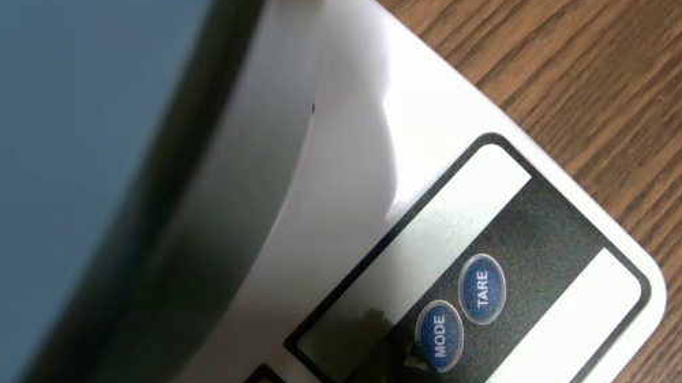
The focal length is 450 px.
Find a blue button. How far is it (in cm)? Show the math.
Location: (482, 277)
Edges: (482, 254), (482, 323)
Span in the image = 323 − 254 = 69 px
Physical span ≈ 1.6 cm
Distance from the camera = focal length × physical span ÷ span in the image = 450 × 1.6 ÷ 69 = 10.4 cm
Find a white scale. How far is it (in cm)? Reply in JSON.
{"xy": [439, 228], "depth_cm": 10.1}
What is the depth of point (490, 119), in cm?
10.5
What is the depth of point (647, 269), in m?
0.105
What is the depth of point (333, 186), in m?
0.101
